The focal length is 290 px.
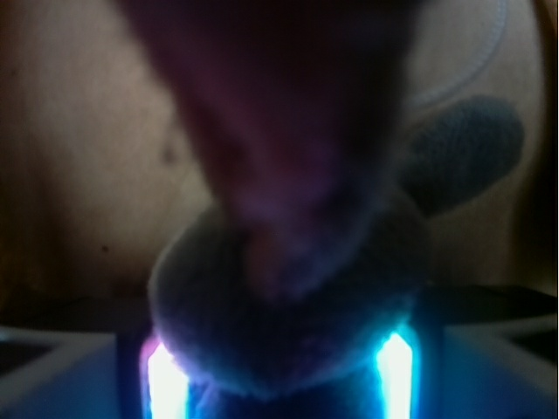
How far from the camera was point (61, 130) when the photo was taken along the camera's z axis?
6.8 centimetres

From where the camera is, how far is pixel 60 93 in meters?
0.07

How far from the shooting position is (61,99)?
6.5 cm

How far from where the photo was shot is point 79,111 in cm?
6.7

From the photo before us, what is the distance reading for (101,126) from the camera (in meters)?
0.07

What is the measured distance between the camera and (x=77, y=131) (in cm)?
6.8

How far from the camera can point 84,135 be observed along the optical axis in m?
0.07

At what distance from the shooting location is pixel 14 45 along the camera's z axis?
5.8cm
